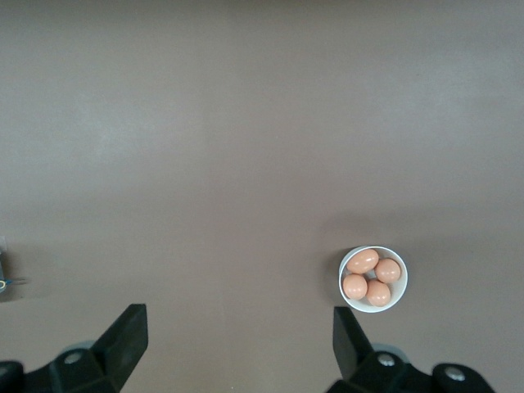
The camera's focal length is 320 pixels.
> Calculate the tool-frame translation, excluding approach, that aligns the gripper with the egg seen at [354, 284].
Right 16.6 cm, then down 12.8 cm
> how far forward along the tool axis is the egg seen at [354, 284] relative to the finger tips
35.4 cm
